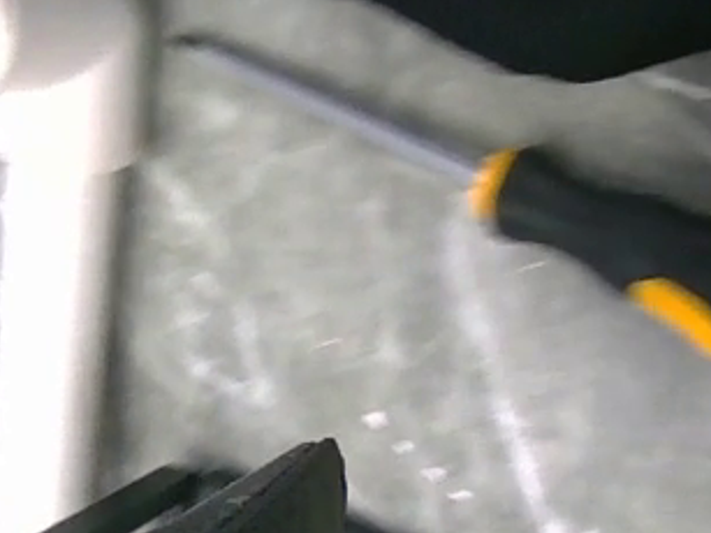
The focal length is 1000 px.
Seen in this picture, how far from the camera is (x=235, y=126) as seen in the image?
270 millimetres

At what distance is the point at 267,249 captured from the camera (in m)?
0.271

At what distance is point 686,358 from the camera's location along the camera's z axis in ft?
0.688

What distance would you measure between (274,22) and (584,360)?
0.365ft

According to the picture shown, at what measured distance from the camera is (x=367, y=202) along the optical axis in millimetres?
251

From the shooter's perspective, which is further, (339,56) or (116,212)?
(116,212)

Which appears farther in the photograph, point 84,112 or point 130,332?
point 130,332

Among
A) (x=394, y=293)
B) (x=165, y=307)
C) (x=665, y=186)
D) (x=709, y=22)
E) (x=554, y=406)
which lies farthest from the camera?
(x=165, y=307)

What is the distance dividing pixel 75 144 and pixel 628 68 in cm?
14.4

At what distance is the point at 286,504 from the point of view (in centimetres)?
12.2

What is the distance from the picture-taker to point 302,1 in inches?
9.92

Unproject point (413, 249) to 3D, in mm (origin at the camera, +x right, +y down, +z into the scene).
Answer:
(15, -4, 246)

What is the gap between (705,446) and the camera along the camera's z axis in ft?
0.690

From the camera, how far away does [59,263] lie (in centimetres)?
28.6

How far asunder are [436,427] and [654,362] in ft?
0.201

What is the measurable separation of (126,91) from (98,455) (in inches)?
4.47

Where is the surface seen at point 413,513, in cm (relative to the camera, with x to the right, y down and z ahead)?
(1.5, 6.4, 25.9)

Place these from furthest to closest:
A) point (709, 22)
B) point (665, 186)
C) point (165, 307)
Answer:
point (165, 307)
point (665, 186)
point (709, 22)

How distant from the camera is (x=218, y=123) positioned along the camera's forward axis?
0.273m

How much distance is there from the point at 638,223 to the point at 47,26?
0.463 ft

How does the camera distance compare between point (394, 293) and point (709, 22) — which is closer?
point (709, 22)

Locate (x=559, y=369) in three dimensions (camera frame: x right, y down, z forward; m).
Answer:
(0.047, 0.024, 0.228)
